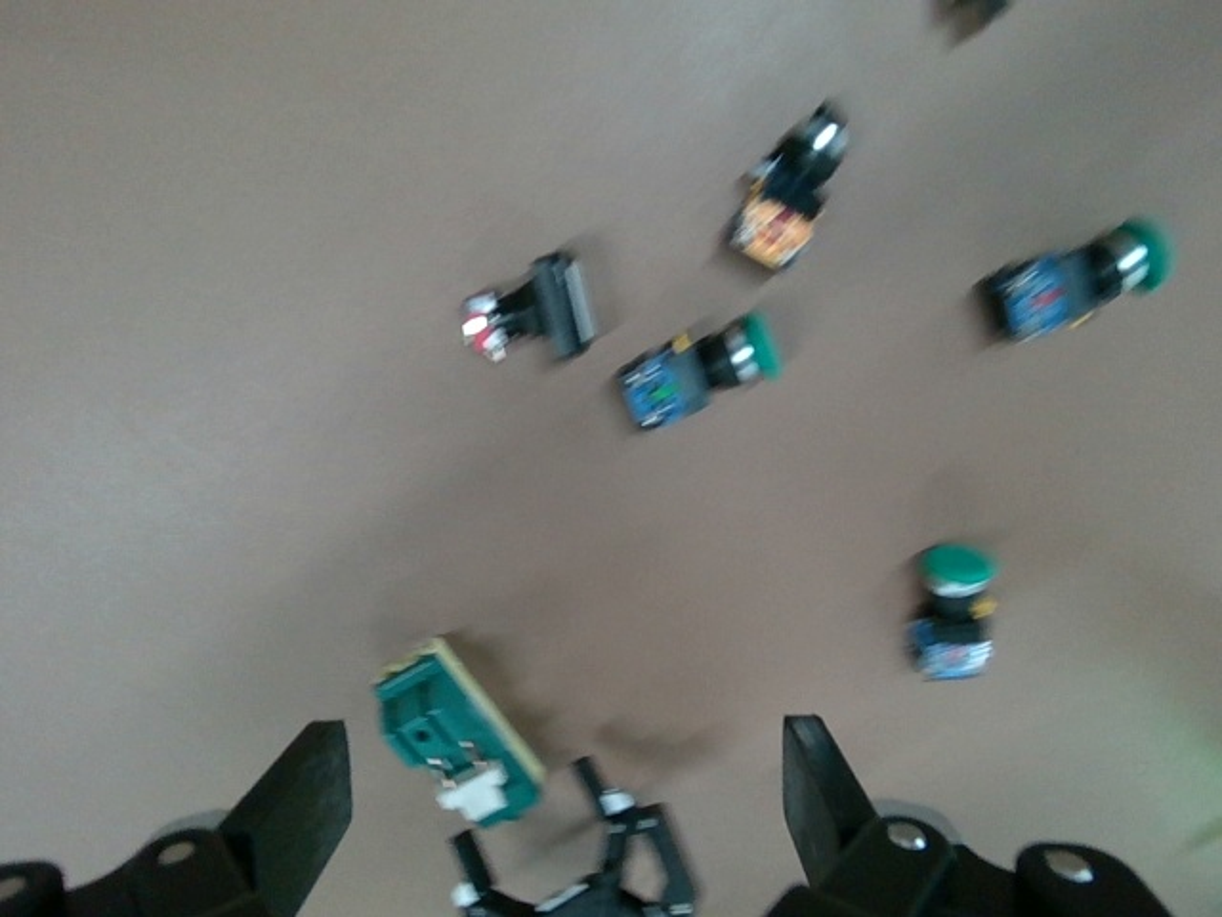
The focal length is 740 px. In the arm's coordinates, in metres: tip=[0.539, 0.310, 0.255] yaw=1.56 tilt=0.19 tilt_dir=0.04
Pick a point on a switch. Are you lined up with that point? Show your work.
Switch: at (449, 728)
Going straight down, the gripper lands at: (586, 427)
Gap right in the picture ~ -0.080 m
Gap up in the picture ~ -0.164 m
Picture right, in the arm's axes = (cos(yaw), sin(yaw)) = (cos(1.56), sin(1.56)) = (0.011, 1.000)
Picture up, in the arm's axes = (-sin(yaw), cos(yaw)) = (-1.000, 0.011)
Move = gap right * picture right + gap up * picture up = -0.080 * (0.011, 1.000) + (-0.164) * (-1.000, 0.011) = (0.163, -0.082) m
Target = tip + move = (0.539, 0.310) + (0.163, -0.082) = (0.702, 0.228) m
Distance to move = sqrt(0.163**2 + (-0.082)**2) = 0.182 m
Lined up (within 0.02 m)? 0.182 >= 0.02, so no
